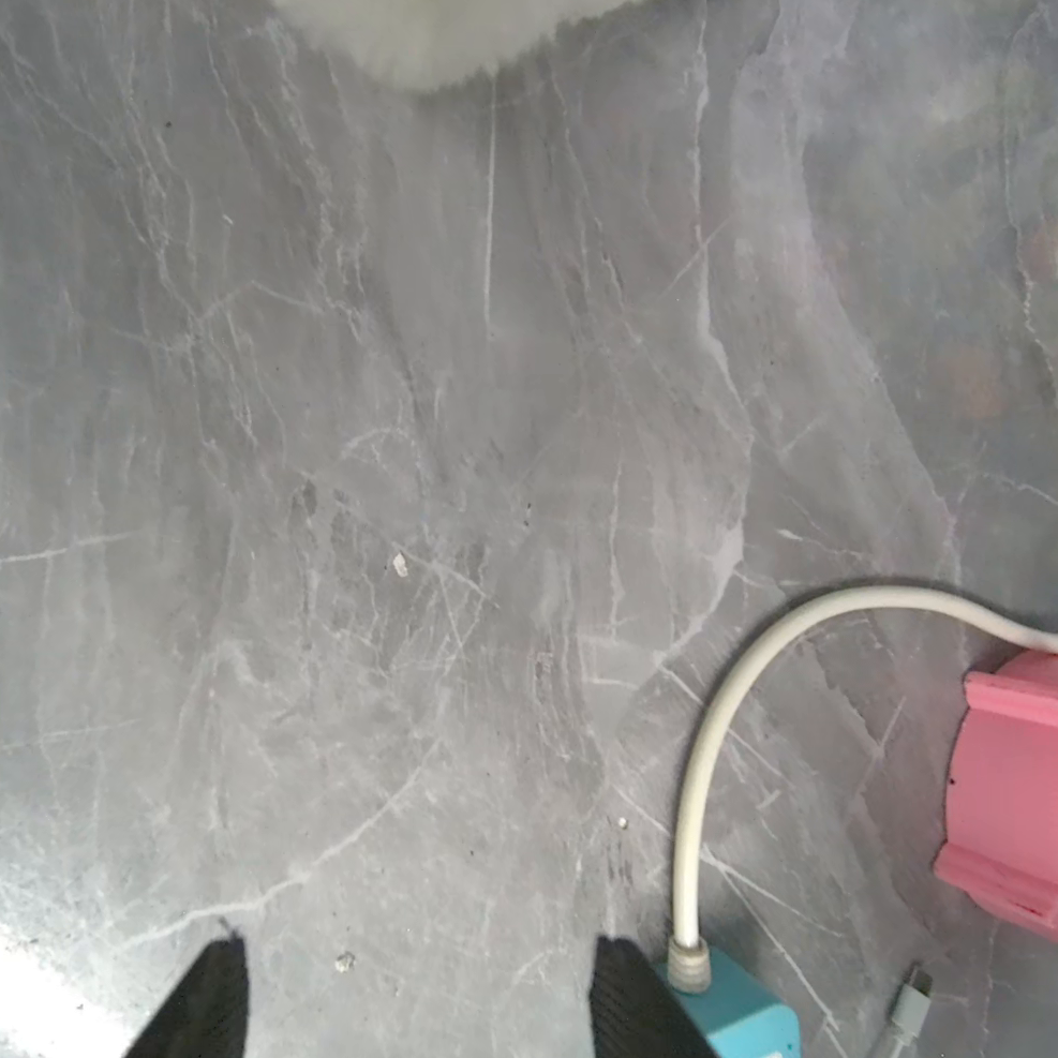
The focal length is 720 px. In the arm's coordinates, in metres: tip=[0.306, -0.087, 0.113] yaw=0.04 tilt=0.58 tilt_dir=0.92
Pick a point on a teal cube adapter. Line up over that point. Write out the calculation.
Teal cube adapter: at (756, 1054)
Spot straight below the gripper: (284, 762)
Offset right in the image ≈ 0.021 m
Offset up in the image ≈ 0.005 m, after correcting for the viewing angle (in raw pixels, the point is below the landing spot)
Image right, in the arm's axes = (cos(yaw), sin(yaw)) = (cos(0.04), sin(0.04)) = (0.999, 0.040)
Image up, in the arm's axes = (-sin(yaw), cos(yaw)) = (-0.040, 0.999)
Move = offset right × image right + offset up × image up = 0.021 × (0.999, 0.040) + 0.005 × (-0.040, 0.999) = (0.021, 0.006) m
New position = tip + move = (0.306, -0.087) + (0.021, 0.006) = (0.327, -0.081) m
Distance to move = √(0.021² + 0.006²) = 0.022 m
Lined up before moving (within 0.02 m)? 0.022 ≥ 0.02, so no
